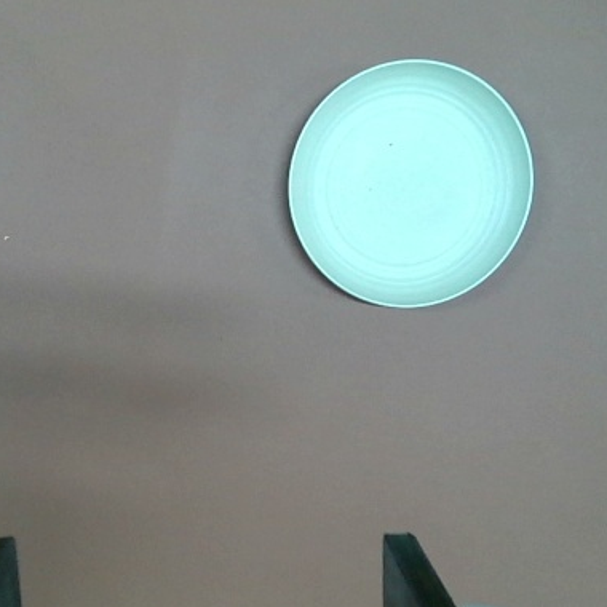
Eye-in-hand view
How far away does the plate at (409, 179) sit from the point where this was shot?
23.0 inches
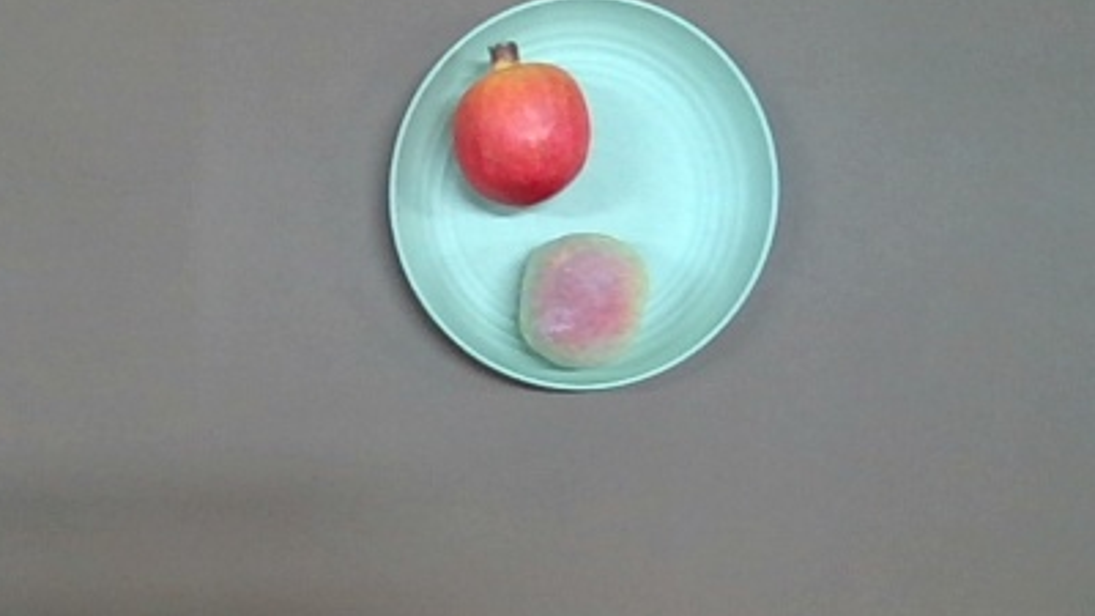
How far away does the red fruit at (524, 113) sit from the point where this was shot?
22.0 inches
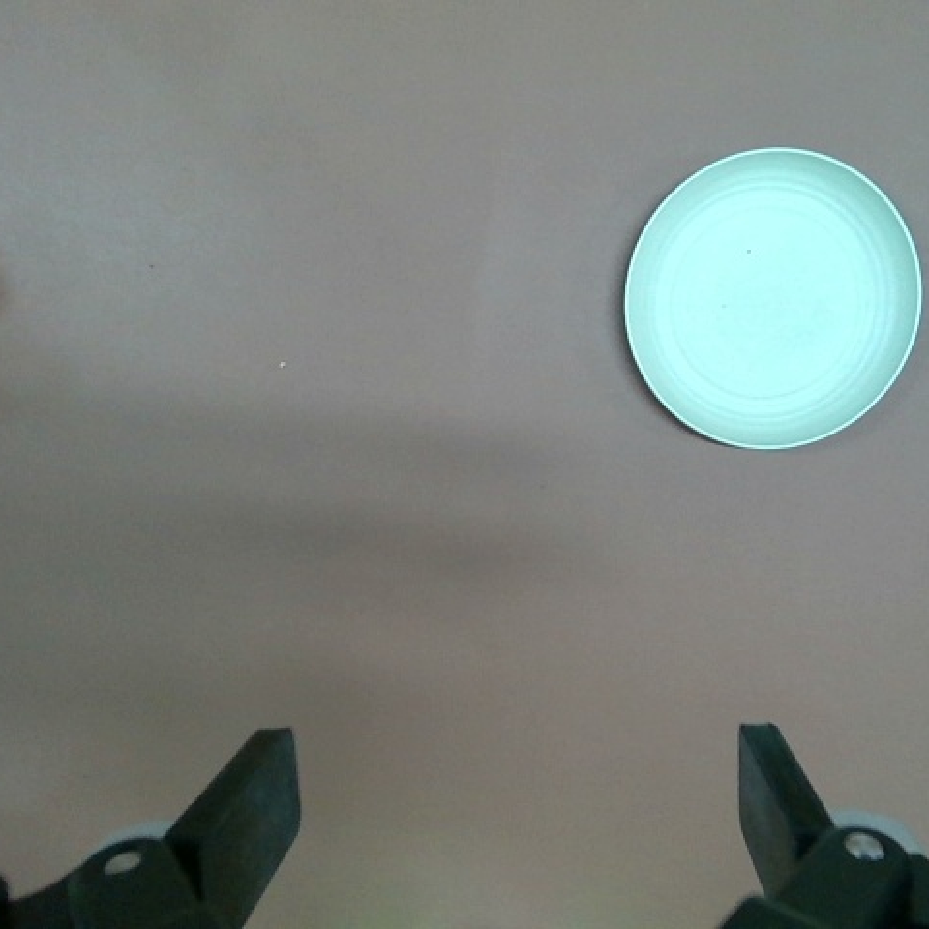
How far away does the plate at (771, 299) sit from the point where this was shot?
23.0 inches
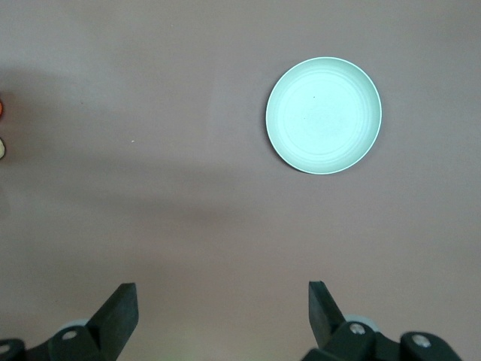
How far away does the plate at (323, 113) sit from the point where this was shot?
22.9 inches
